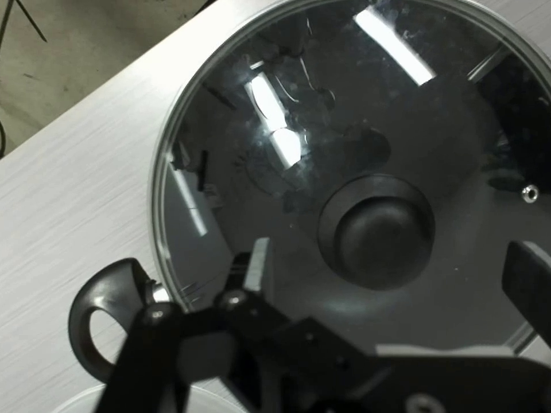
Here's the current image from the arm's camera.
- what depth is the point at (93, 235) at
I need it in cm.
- 37.5 cm
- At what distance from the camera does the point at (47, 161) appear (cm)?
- 36.4 cm
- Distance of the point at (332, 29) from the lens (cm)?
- 21.9 cm
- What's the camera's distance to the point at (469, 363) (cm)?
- 9.1 cm
